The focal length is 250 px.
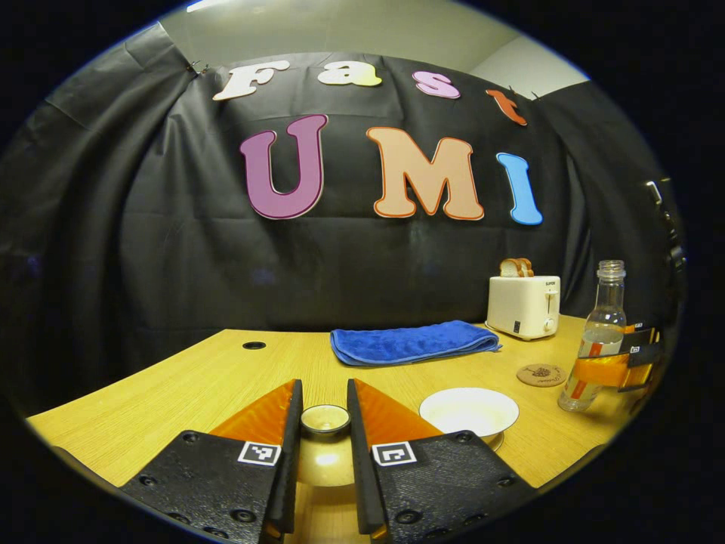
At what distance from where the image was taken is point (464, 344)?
44.2 cm

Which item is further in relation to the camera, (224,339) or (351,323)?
(351,323)

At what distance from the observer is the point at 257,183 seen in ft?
1.936

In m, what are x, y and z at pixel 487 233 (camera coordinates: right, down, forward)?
(0.379, -0.131, 0.651)

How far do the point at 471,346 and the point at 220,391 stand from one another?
0.463 meters

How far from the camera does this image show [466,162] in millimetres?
640

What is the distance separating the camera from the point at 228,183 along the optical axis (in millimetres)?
581

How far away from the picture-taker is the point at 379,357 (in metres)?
0.415

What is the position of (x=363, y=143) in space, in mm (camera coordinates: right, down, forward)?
(18, -425, 620)

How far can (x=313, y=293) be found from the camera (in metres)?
0.627

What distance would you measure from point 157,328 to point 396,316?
69.8 cm

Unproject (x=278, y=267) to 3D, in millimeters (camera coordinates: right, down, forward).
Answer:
(-224, -13, 618)

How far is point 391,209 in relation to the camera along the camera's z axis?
24.54 inches

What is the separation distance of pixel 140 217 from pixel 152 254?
0.131 meters

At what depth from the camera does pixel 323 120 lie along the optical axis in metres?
0.591

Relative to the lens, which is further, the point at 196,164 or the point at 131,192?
the point at 196,164

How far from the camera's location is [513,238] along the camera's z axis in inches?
25.48

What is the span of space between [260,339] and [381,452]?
566 mm

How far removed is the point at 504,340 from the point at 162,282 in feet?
3.049

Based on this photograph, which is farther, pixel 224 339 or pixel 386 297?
pixel 386 297

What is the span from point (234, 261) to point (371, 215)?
0.402m
